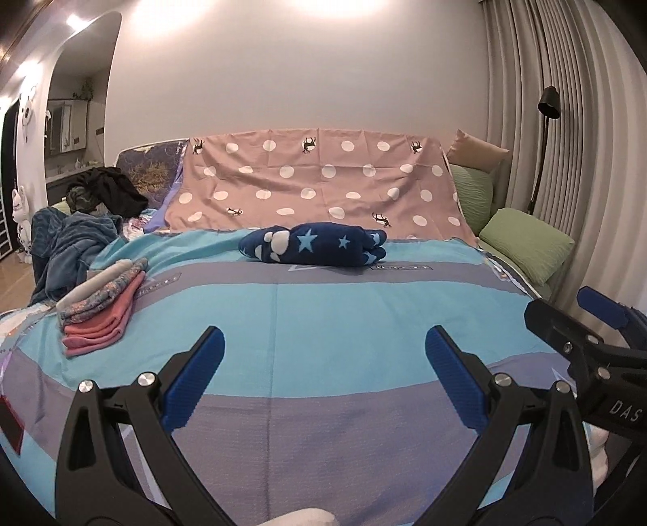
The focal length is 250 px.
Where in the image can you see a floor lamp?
[546, 134]

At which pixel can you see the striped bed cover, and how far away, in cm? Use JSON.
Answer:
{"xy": [364, 324], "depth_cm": 37.4}

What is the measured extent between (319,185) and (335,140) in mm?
300

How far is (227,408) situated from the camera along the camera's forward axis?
213 mm

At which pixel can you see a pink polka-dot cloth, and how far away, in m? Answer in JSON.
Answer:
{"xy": [320, 186], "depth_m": 1.127}

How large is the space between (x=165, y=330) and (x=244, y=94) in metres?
1.33

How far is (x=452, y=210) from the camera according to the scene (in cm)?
115.4

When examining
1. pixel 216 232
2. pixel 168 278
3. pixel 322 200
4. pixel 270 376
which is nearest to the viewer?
pixel 270 376

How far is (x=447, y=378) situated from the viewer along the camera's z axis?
84 mm

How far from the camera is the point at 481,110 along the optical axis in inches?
49.40

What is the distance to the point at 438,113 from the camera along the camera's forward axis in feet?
4.15

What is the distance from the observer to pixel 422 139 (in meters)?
1.26

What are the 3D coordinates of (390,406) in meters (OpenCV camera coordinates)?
(0.075, 0.166, 0.235)

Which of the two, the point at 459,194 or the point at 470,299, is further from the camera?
the point at 459,194

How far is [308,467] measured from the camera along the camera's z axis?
0.17 meters

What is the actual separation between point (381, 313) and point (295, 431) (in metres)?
0.25

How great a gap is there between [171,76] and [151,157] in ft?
1.90

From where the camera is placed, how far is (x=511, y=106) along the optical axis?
1031 millimetres

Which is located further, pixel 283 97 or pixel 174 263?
pixel 283 97

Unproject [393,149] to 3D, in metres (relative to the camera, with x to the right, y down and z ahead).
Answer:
(0.378, -0.581, 1.224)
